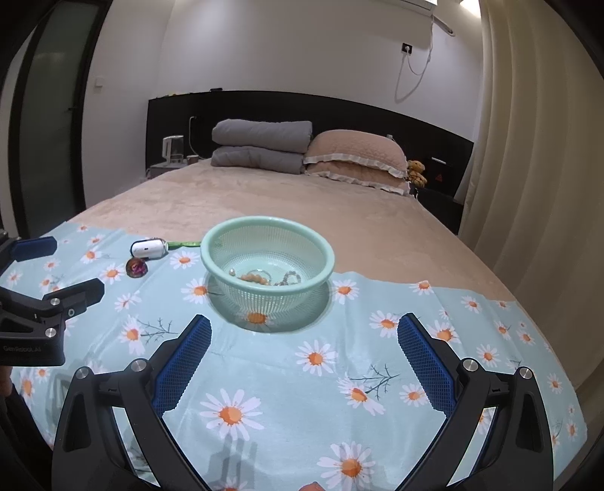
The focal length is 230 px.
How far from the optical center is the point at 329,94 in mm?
1513

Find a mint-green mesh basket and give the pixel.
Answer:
[227, 230]

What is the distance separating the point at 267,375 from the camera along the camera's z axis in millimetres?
246

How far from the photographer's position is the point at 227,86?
1.539 metres

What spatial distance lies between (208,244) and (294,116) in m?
1.606

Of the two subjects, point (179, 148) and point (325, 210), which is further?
point (179, 148)

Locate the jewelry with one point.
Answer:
(264, 278)

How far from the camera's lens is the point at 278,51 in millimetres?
1377

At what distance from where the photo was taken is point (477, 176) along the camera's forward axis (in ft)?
3.947

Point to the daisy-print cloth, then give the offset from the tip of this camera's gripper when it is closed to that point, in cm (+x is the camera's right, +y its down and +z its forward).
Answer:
[287,382], offset (-1.8, 11.7, 11.4)

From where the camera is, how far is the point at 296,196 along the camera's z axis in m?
0.897

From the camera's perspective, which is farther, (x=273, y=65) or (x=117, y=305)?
(x=273, y=65)

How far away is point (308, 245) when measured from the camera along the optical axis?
426 mm

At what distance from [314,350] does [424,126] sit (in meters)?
1.906

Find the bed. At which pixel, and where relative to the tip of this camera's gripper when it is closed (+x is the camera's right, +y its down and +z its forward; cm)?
[264,196], offset (-13.6, -23.6, 70.3)

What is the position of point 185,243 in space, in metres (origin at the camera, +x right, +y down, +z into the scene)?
(-0.245, -0.017, 0.451)

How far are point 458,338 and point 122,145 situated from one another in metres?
2.480

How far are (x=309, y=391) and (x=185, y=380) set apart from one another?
208 mm

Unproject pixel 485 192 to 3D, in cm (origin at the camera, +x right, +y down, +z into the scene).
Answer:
(120.8, -38.7, 113.3)

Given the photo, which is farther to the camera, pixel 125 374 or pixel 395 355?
pixel 395 355

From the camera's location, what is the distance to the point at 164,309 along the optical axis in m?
0.297
